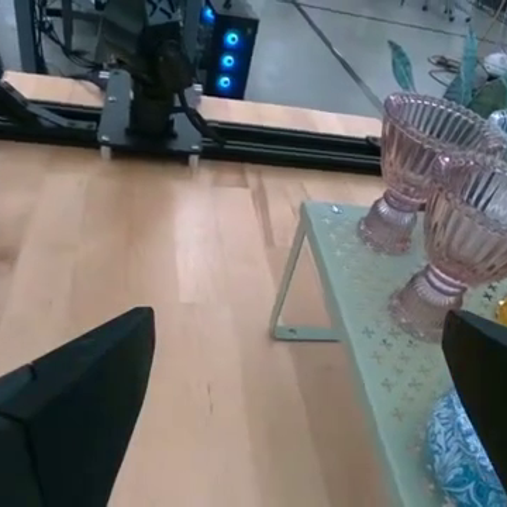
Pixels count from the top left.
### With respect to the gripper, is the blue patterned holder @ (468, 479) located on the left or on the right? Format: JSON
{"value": "right"}

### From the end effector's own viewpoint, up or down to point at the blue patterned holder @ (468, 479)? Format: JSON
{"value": "down"}

